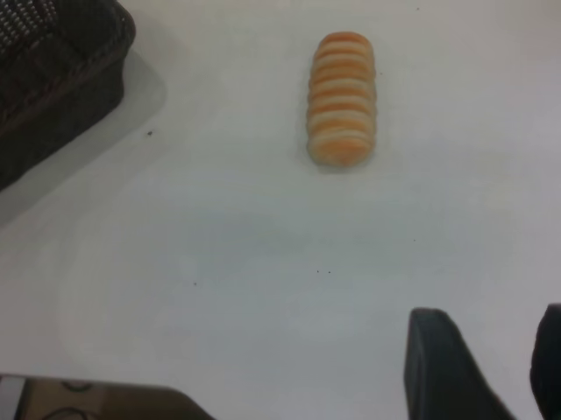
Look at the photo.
Between the bread at pixel (343,98) and the surface at (529,17), the one more in the foreground is the bread at pixel (343,98).
From where the picture was taken, the surface at (215,200) is about 504 mm away.
In this image, the depth of the surface at (496,171) is roughly 486 mm.
The camera is separated from the surface at (386,127) by 521 mm.
From the viewpoint, the surface at (282,122) is farther than the surface at (346,329) by approximately 101 mm.
The surface at (282,122) lies at a distance from the bread at pixel (343,98) of about 84 mm.
In the real scene, the surface at (496,171) and the surface at (386,127) are separated by 109 mm, point to point.
The depth of the surface at (408,31) is 573 mm.
